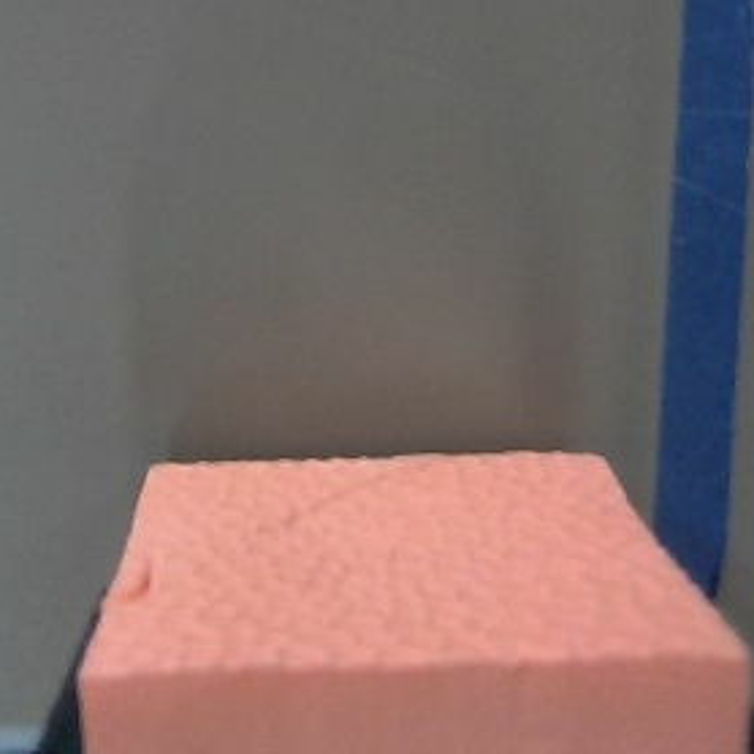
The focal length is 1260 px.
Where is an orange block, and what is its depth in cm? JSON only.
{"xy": [397, 649], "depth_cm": 11.1}
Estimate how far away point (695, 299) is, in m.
0.17
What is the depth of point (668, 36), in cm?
16.5
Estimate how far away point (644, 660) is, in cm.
11.0
